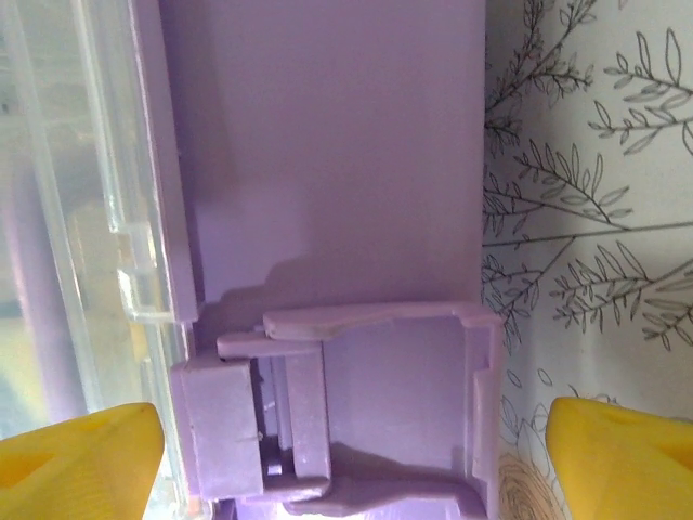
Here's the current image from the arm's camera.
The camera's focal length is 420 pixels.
Point x=544, y=249 lies at roughly 12cm from the camera.
Weighing point x=583, y=315 against point x=670, y=41 for camera distance, the nearer is point x=670, y=41.
A string stretched from point x=611, y=148 to point x=661, y=40 would measure 2cm.
Point x=611, y=148 has a depth from the camera of 9cm.
The depth of point x=620, y=346 is 10cm.
As the crow flies, point x=620, y=346 to point x=544, y=249 is 3cm.
The camera is separated from point x=566, y=490 by 9cm.
